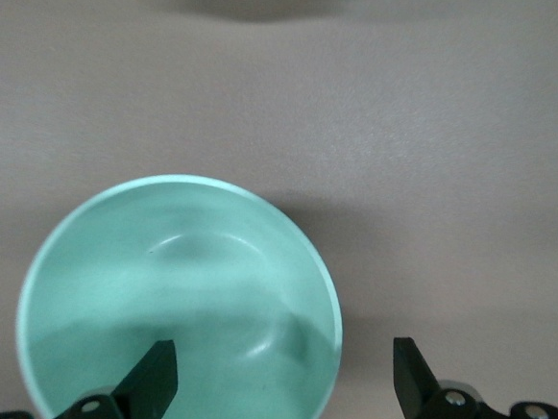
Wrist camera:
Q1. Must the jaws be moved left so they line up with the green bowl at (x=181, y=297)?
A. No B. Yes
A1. B

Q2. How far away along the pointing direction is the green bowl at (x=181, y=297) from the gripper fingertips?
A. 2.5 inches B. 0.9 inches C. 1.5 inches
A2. C

